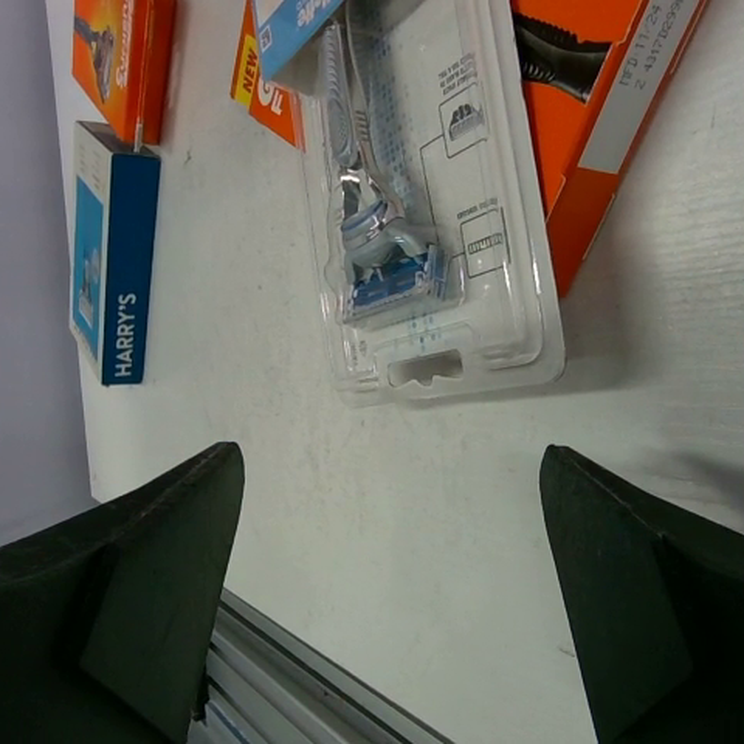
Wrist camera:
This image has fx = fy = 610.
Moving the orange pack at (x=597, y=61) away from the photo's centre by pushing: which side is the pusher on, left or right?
left
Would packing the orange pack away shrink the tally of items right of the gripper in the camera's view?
yes
